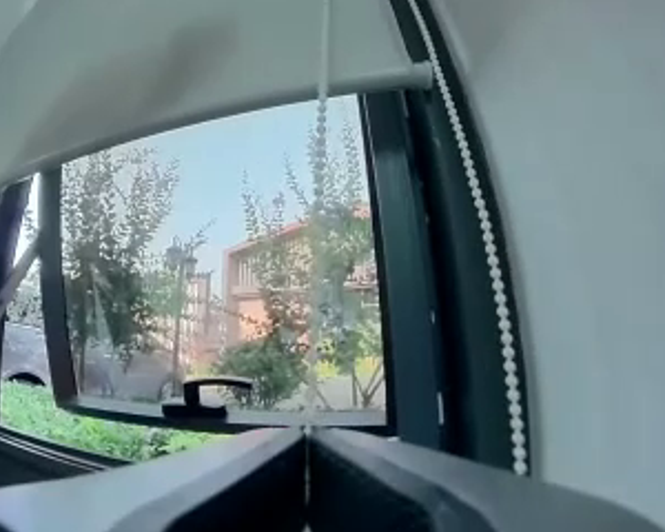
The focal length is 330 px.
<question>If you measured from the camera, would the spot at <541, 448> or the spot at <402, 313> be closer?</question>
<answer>the spot at <541, 448></answer>
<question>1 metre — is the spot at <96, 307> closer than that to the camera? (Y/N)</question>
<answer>Y</answer>
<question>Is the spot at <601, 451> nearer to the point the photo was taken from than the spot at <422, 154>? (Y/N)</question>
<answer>Y</answer>
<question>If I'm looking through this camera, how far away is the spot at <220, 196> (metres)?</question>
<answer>0.523 metres</answer>
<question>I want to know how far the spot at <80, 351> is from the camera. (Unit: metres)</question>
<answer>0.544 metres</answer>
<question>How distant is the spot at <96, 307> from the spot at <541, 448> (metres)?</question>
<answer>0.684 metres</answer>
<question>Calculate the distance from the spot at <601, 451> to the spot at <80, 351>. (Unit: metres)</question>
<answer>0.751 metres</answer>
